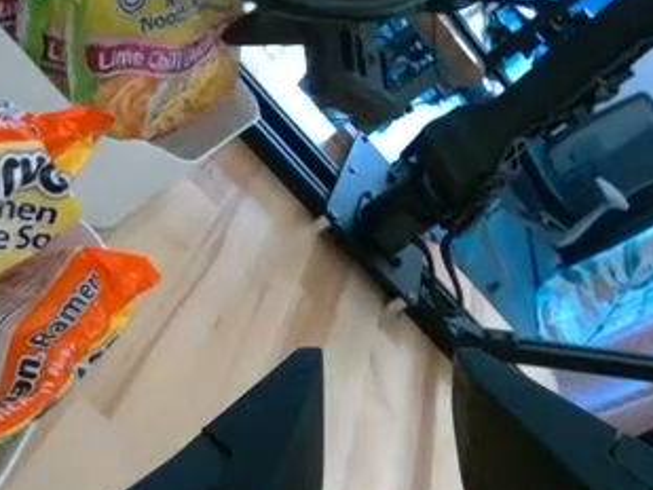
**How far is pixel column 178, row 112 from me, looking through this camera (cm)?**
41.8 centimetres

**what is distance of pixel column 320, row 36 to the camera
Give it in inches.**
13.9 inches

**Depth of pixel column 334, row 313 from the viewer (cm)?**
59.1 centimetres

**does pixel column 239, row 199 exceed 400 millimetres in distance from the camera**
yes

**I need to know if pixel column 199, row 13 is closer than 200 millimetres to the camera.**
no

